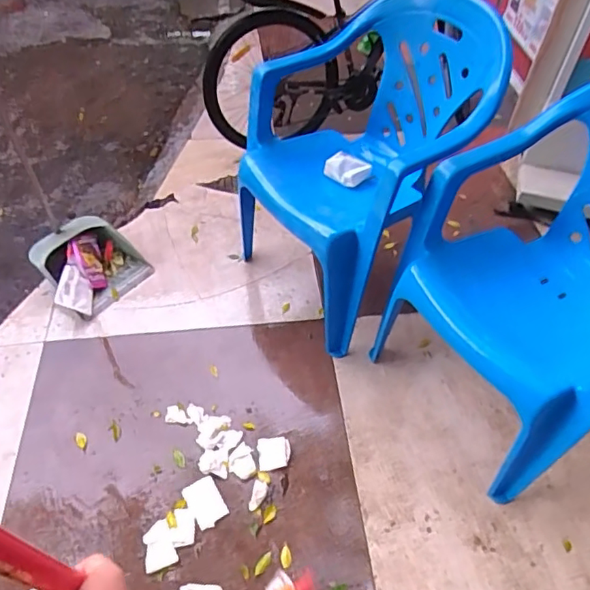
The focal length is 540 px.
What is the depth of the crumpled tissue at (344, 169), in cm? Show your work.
Edge pixels: (326, 160), (369, 178)
Physical size: about 11.7 cm
Size in pixels = sqrt((369 - 326)^2 + (178 - 160)^2) = 47 px
Depth = focal length * physical size / size in pixels = 540 * 11.7 / 47 = 134.4 cm
